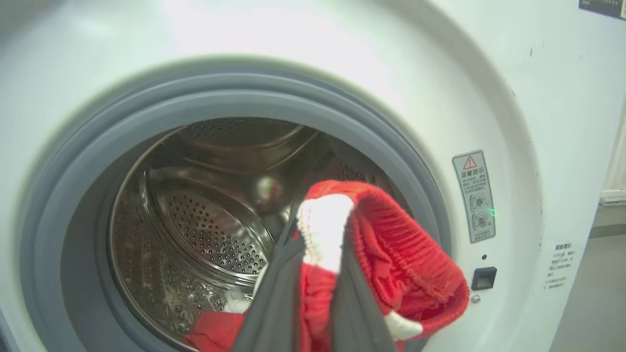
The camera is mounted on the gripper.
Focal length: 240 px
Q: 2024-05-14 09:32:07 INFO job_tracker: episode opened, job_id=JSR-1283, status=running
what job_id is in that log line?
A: The job_id is JSR-1283.
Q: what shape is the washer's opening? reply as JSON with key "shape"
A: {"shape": "round"}
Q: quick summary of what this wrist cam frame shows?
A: A dark two-fingered gripper is holding a red and white piece of fabric at the open drum of a white front-loading washing machine.
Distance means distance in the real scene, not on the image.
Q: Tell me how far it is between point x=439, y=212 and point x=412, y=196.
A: About 0.9 inches.
